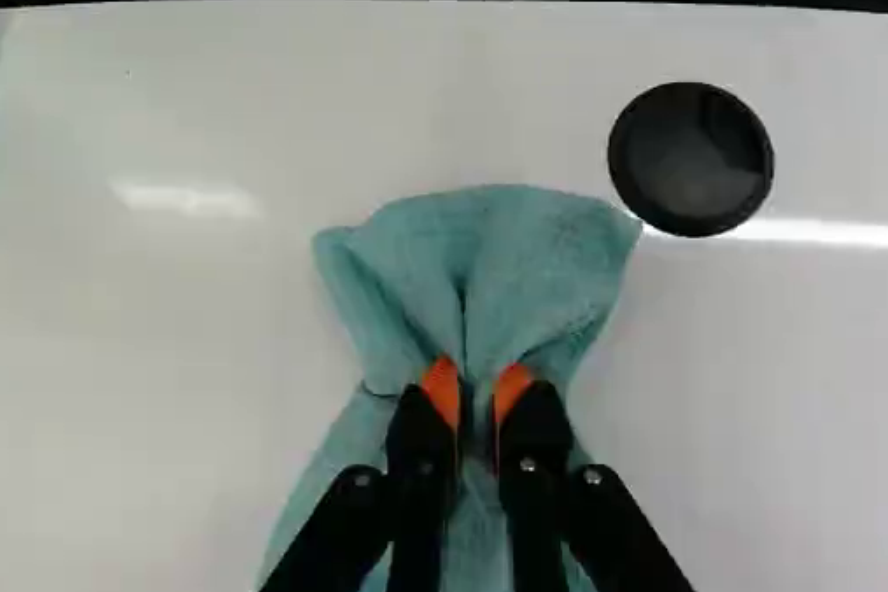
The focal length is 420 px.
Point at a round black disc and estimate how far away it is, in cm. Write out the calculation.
Pixel: (689, 158)
Edge pixels: (608, 160), (773, 160)
Size in pixels = 773 - 608 = 165 px
Physical size ≈ 9.1 cm
Depth = focal length · physical size / size in pixels = 420 · 9.1 / 165 = 23.2 cm
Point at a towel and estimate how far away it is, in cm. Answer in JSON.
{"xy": [484, 272], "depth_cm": 17.8}
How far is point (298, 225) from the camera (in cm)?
22.7
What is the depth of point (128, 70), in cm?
24.2
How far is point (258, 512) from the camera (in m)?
0.205
